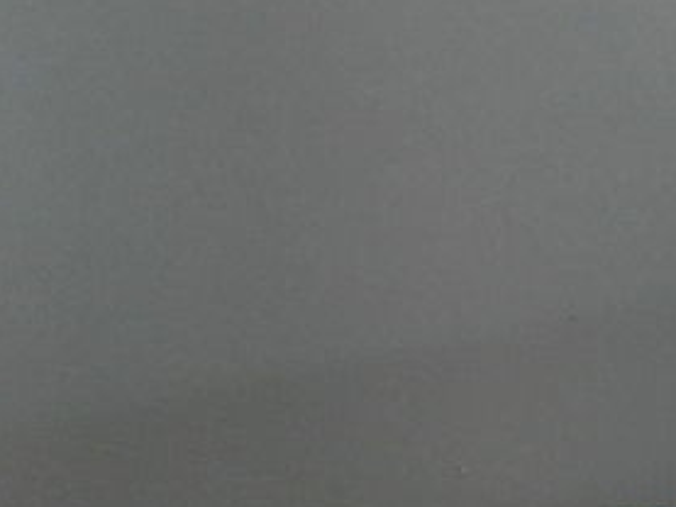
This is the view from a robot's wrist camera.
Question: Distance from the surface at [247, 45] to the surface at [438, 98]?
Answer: Roughly 3.2 in

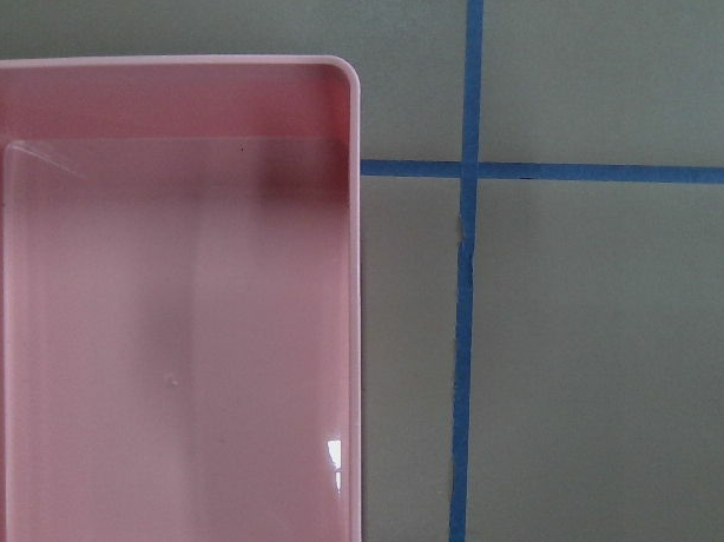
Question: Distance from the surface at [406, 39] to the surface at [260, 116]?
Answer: Roughly 4.3 in

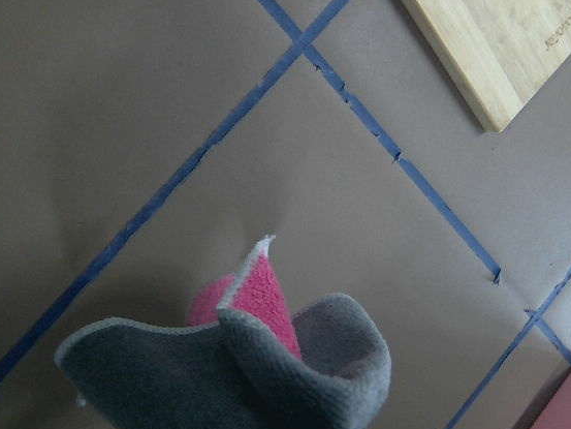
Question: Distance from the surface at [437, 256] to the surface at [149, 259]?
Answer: Roughly 10.3 in

